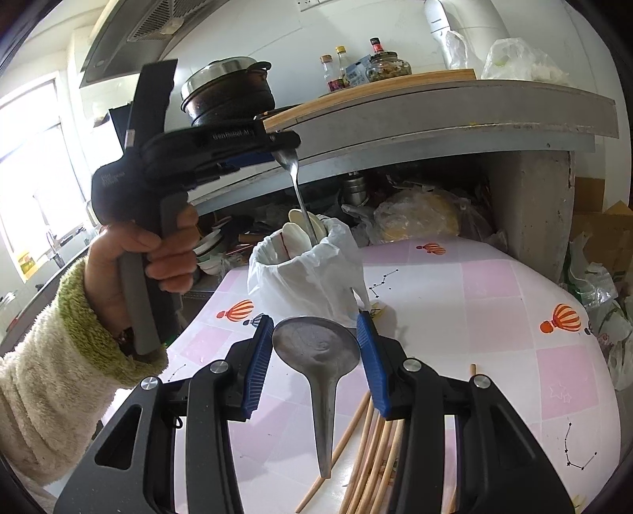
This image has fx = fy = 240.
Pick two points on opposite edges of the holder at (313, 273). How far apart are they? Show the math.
Real size ≈ 13.6 cm
Edge pixels: (248, 289), (363, 268)
Apparent size = sqrt((363 - 248)^2 + (289 - 268)^2) = 117 px
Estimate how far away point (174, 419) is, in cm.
6.0
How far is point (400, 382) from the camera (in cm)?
7.1
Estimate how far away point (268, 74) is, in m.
0.751
